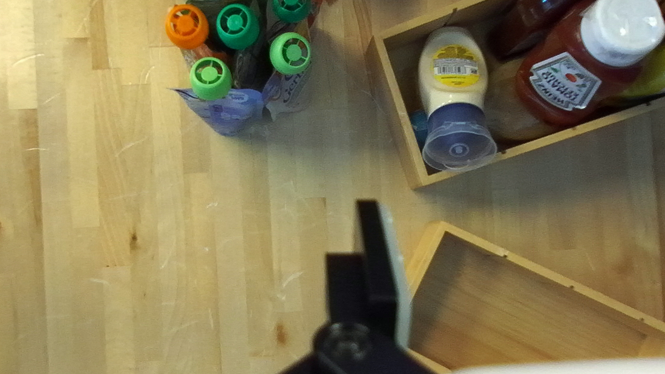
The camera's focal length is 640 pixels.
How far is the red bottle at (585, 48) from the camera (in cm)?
48.9
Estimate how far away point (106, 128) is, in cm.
63.3
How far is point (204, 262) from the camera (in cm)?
63.3
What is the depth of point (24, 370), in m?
0.62
